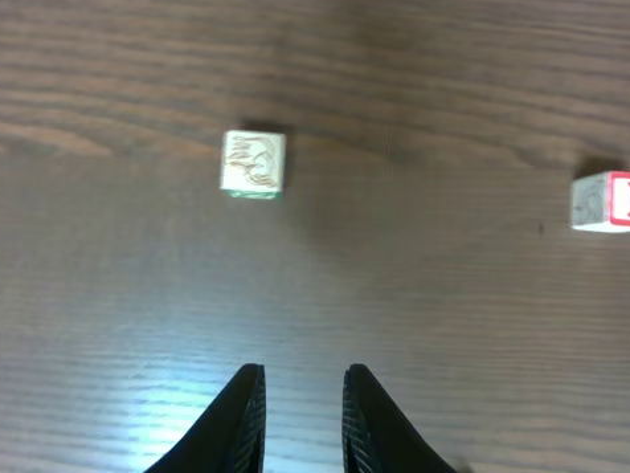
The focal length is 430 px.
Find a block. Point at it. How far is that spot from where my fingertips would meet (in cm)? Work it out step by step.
Where the fingertips would meet: pixel (296, 387), depth ~ 9.5 cm
Block: pixel (617, 196), depth ~ 22.9 cm
Forward = object depth - fingertip depth = 22.9 - 9.5 = 13.4 cm
Right of the fingertips ~ 17.1 cm
Down from the fingertips ~ -5.4 cm
Straight-line distance = sqrt(forward**2 + right**2 + down**2) = sqrt(13.4**2 + 17.1**2 + (-5.4)**2) = 22.4 cm
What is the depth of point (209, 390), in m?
0.24
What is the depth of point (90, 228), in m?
0.24
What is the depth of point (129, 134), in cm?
24.9
